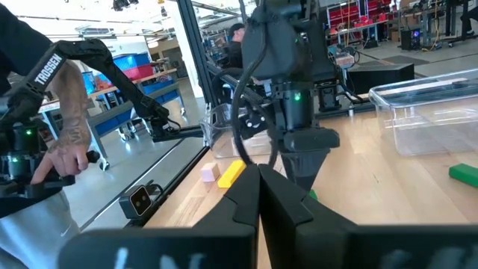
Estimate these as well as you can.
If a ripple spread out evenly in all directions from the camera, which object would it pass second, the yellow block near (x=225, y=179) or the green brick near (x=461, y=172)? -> the yellow block
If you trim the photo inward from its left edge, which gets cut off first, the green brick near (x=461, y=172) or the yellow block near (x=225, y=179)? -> the yellow block
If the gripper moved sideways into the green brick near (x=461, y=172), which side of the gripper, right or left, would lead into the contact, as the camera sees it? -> right
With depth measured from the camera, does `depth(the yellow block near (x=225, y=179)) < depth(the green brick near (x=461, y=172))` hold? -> no
